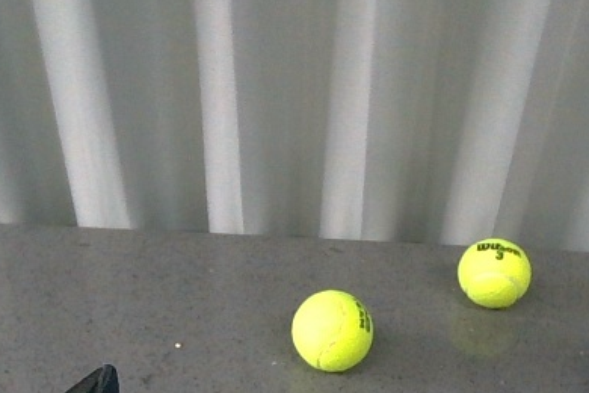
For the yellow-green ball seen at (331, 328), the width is 6.6 cm.
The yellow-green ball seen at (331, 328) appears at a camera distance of 48.1 cm.
